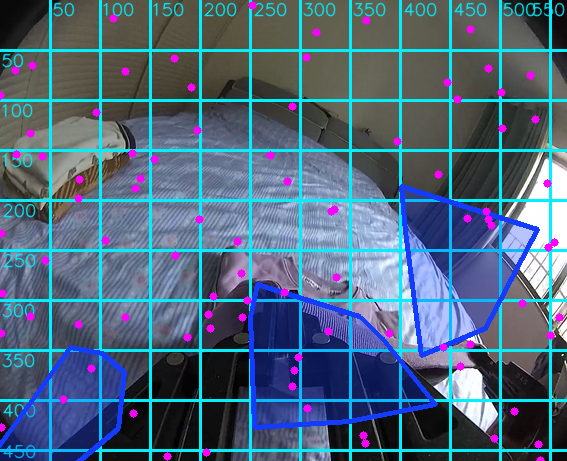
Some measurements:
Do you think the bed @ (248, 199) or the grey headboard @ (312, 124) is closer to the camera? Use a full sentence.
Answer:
Comparing the bed @ (248, 199) with the grey headboard @ (312, 124), the nearer to the camera is the bed.
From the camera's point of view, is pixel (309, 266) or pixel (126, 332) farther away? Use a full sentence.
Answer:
Of pixel (126, 332) and pixel (309, 266), the more remote from the camera is pixel (309, 266).
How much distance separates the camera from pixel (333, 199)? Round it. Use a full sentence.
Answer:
Pixel (333, 199) lies at roughly 0.8 m from the camera.
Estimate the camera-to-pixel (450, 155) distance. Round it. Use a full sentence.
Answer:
The z-distance from the camera to pixel (450, 155) is 1.9 m.
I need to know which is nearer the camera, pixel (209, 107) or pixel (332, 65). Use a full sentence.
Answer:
Looking at pixel (209, 107) and pixel (332, 65), the camera sits closer to pixel (332, 65).
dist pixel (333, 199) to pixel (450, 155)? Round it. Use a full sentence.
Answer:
As the crow flies, pixel (333, 199) to pixel (450, 155) is 2.3 m.
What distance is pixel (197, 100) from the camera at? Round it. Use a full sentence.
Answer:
The depth of pixel (197, 100) is 1.8 m.
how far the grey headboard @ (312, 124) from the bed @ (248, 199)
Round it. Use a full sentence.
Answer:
The distance from the grey headboard @ (312, 124) to the bed @ (248, 199) is 1.5 m.
